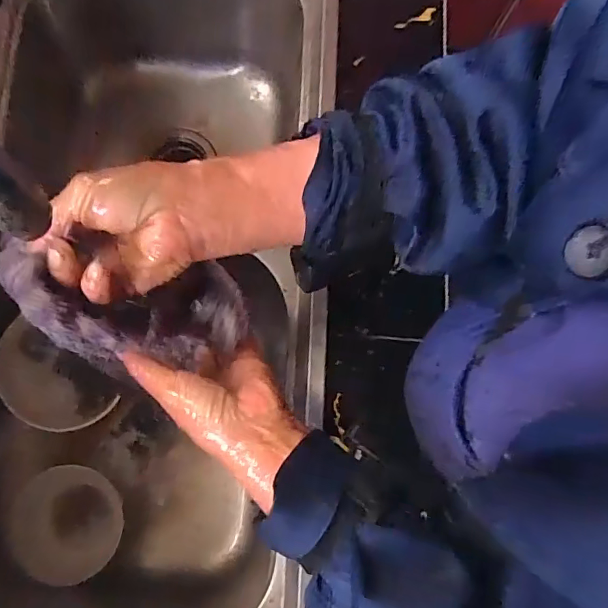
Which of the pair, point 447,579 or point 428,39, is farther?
point 428,39

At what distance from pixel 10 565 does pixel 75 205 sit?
39.9 cm

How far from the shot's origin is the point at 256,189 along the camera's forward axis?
298 millimetres

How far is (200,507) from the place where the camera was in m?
0.552

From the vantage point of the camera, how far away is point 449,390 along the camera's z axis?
1.059ft

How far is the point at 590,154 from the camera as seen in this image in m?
0.208

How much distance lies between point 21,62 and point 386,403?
0.593m

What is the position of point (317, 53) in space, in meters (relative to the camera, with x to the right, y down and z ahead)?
(0.005, -0.251, 0.533)

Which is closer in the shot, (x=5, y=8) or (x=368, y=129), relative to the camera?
(x=368, y=129)

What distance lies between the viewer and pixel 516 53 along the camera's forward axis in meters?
0.288

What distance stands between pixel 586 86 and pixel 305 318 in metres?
0.254

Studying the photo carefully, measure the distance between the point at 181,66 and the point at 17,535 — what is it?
65.7 cm

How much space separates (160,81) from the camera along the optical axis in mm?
695

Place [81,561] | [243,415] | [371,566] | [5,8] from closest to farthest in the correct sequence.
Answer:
[371,566], [243,415], [81,561], [5,8]

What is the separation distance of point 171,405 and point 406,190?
0.196 m

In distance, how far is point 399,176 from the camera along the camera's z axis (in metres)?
0.295

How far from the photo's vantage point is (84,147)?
644 mm

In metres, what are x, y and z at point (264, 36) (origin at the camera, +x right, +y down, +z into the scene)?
(-0.059, -0.331, 0.647)

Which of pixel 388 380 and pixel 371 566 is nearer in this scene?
pixel 371 566

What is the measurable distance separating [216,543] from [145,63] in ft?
2.168

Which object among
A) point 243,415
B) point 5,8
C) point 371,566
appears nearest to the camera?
point 371,566

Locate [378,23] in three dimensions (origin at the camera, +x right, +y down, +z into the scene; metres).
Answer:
(0.068, -0.285, 0.554)

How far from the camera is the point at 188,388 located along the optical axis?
0.301 meters
